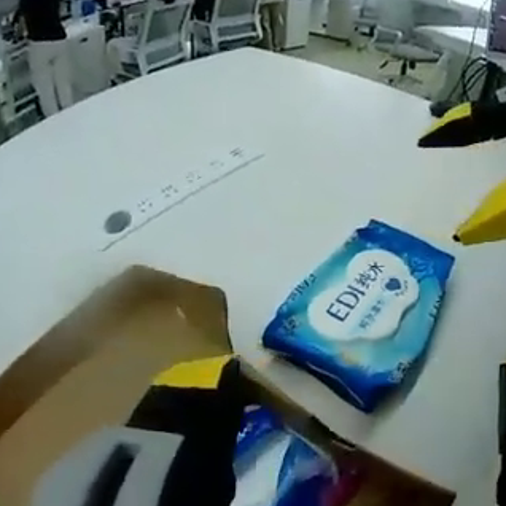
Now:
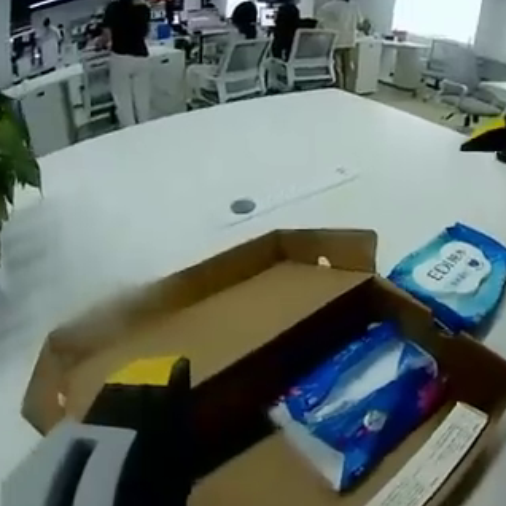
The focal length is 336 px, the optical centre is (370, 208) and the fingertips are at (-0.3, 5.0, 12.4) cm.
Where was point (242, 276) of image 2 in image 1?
[91, 346]
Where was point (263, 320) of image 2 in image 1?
[110, 404]
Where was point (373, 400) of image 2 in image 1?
out of view
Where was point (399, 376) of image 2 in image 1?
[280, 499]
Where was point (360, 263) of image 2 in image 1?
[214, 330]
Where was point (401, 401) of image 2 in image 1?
out of view
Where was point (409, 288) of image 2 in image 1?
[299, 346]
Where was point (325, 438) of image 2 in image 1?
out of view
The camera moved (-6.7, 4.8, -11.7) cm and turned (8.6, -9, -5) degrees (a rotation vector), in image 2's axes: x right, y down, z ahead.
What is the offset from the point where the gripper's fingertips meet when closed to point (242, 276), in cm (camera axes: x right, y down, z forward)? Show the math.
Same point in image 1: (91, 346)
Lens distortion: too large to triangulate
Depth by eye ~ 35.3 cm
Right of the camera ~ -14.3 cm
Down from the camera ~ 7.6 cm
Offset = (right, down, depth) - fingertips = (-14.3, 7.6, 35.3) - (-0.3, 5.0, 12.4) = (-14.0, 2.6, 22.9) cm
Between the fingers? no
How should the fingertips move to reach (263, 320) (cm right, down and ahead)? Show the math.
Same point in image 1: (110, 404)
Lens distortion: too large to triangulate
Depth by eye ~ 24.7 cm
Right of the camera ~ -8.5 cm
Down from the camera ~ 8.9 cm
Offset = (right, down, depth) - fingertips = (-8.5, 8.9, 24.7) - (-0.3, 5.0, 12.4) = (-8.2, 3.9, 12.3) cm
Between the fingers? no
